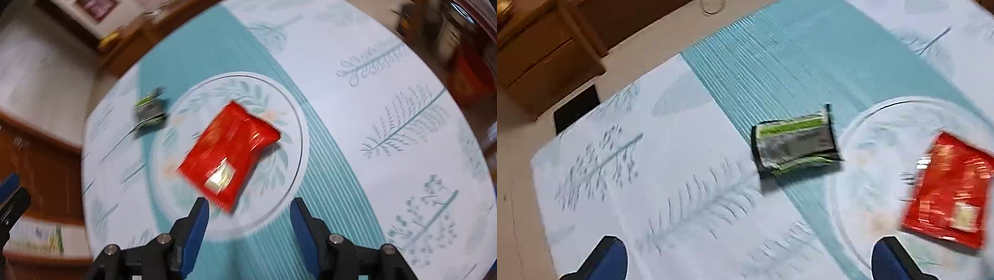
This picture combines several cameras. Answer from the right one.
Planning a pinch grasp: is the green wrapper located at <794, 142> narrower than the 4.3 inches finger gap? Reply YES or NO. YES
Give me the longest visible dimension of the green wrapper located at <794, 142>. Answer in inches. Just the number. 3.1
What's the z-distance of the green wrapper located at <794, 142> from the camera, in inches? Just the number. 11.8
